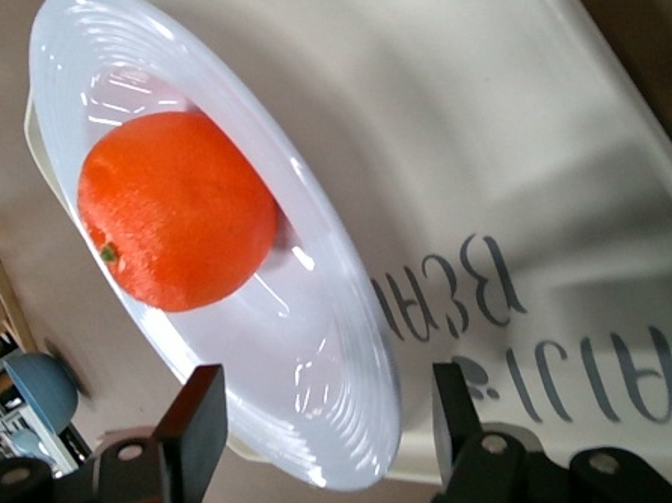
Can you tell which is nearer the fingertips, the plate located at x=297, y=338 or the orange located at x=177, y=211? Return JSON.
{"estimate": "orange"}

